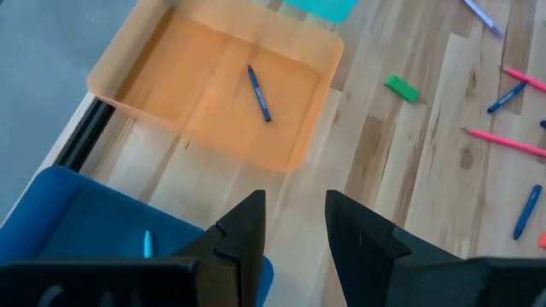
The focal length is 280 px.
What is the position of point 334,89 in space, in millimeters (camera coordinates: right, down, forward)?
(87, -96, 400)

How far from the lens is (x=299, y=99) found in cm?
39.1

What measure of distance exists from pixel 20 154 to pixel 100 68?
4.165 ft

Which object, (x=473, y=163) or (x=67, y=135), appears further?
(x=473, y=163)

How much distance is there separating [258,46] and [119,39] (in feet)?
0.60

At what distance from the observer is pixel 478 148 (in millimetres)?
393

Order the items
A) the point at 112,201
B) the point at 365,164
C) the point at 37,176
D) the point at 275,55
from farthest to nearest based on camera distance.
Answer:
the point at 275,55
the point at 365,164
the point at 112,201
the point at 37,176

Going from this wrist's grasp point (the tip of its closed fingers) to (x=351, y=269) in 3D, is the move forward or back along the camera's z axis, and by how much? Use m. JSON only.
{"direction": "back", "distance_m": 0.029}

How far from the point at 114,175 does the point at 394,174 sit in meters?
0.36

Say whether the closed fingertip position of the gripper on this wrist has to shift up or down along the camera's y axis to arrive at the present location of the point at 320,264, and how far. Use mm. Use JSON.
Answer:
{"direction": "down", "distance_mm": 113}

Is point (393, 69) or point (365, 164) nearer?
point (365, 164)

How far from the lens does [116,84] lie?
1.155 feet

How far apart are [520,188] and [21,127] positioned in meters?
1.71

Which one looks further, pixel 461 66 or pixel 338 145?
pixel 461 66

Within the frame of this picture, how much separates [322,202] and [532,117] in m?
0.35

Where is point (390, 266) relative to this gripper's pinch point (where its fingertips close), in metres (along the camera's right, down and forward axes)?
(0.015, 0.005, -0.049)

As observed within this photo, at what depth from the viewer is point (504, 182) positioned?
1.252 feet

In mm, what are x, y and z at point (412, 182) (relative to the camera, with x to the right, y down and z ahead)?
(186, 35, 372)

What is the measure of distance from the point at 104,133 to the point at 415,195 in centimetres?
41.7

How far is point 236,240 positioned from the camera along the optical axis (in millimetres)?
66

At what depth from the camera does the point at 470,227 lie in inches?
14.23

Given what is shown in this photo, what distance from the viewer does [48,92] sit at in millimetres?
1279

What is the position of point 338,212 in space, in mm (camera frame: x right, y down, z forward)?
(21, 18, 90)

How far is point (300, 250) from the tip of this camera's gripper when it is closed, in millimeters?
248

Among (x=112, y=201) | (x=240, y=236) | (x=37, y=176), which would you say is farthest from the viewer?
(x=112, y=201)

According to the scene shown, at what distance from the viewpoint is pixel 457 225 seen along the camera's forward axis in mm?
361

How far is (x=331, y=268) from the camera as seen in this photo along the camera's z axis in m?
0.34
